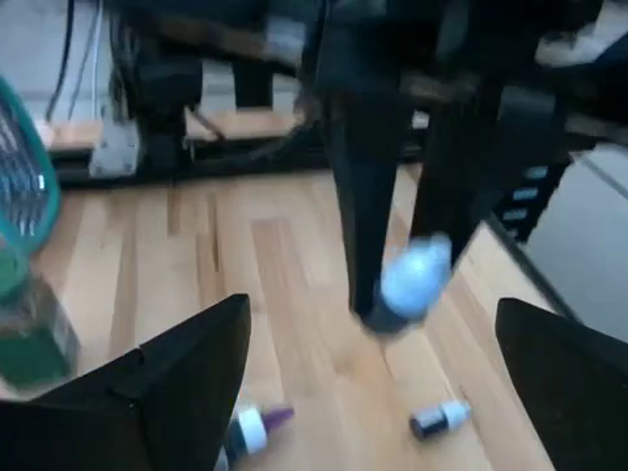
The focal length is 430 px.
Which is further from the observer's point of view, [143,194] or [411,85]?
[143,194]

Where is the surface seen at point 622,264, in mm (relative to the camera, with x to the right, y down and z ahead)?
(1271, 121, 1664)

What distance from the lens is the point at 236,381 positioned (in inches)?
3.84

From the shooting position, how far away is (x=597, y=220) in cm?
187.4

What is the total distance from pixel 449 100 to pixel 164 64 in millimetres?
374

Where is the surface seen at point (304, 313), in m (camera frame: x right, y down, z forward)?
(-0.009, 0.071, 0.389)

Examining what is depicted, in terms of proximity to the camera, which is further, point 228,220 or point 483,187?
point 228,220

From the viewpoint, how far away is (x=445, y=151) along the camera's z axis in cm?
14.6

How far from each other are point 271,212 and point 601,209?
2026 mm

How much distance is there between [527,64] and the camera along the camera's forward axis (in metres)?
0.12

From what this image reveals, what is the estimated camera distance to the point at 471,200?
0.13 meters

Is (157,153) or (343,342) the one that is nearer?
(343,342)

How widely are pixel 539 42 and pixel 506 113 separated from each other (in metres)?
0.02

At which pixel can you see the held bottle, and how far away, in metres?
(412, 283), 0.118 metres

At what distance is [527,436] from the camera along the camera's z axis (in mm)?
310

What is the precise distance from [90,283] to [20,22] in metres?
3.65

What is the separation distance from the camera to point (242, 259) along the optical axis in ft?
1.43

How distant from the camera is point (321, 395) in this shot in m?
0.33
